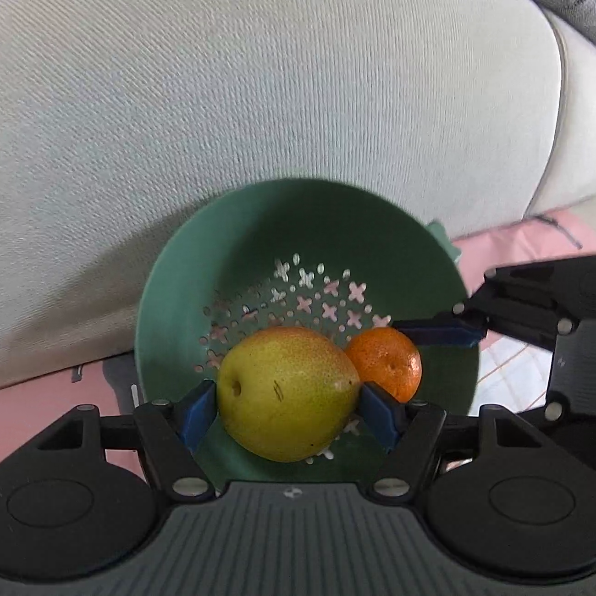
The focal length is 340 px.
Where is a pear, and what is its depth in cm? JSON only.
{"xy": [286, 392], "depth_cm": 11.7}
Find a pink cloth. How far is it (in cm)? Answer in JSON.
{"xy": [43, 399], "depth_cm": 22.2}
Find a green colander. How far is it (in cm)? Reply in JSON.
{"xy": [245, 239], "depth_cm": 22.9}
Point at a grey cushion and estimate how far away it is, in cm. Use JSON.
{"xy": [245, 92], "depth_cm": 16.9}
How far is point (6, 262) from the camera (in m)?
0.16
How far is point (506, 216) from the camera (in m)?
0.38
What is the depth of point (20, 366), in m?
0.22
